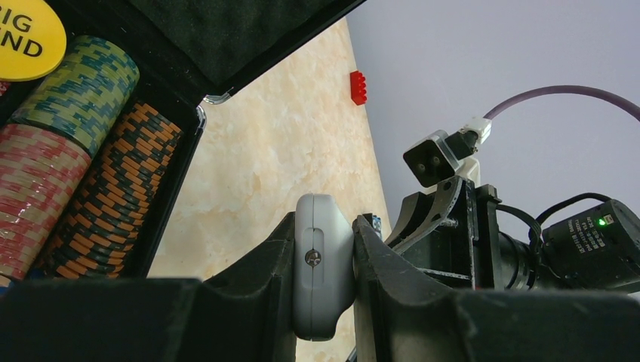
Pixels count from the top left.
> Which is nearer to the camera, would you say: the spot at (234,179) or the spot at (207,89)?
the spot at (207,89)
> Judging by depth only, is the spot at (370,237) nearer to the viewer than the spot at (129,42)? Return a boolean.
true
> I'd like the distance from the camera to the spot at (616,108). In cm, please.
about 58.1 cm
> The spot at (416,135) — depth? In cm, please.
about 74.9 cm
